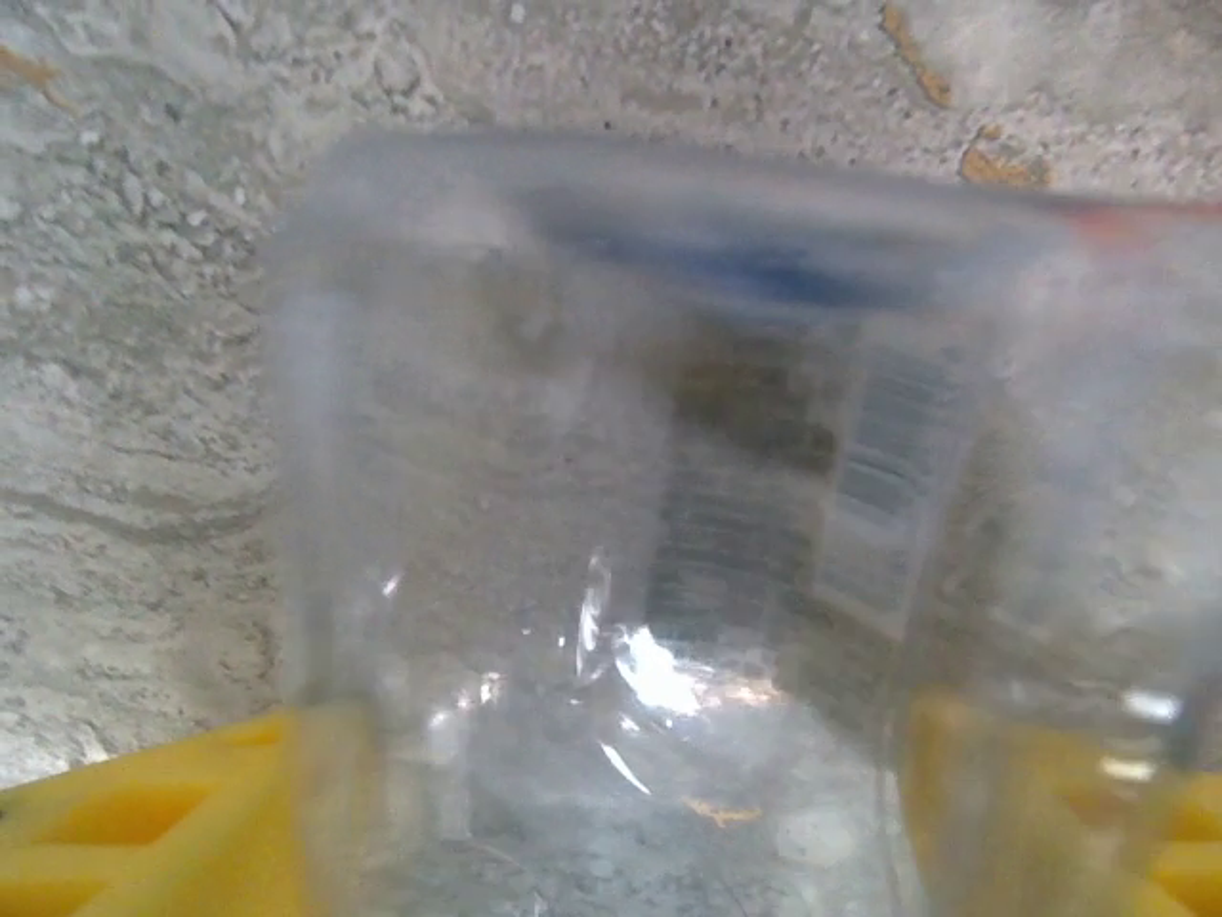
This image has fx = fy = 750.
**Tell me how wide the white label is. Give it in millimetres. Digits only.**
12

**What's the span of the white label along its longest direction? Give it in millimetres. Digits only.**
33

